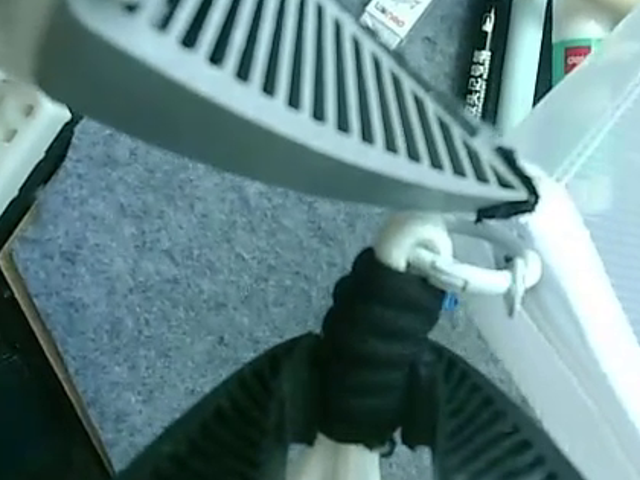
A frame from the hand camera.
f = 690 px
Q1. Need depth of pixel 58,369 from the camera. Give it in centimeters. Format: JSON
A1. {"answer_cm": 24.9}

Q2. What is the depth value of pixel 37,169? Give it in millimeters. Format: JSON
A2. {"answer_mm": 242}

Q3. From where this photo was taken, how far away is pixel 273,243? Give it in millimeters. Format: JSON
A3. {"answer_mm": 246}

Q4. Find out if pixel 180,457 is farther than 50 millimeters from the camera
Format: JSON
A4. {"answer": true}

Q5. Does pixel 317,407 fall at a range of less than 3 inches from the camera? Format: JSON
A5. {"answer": false}

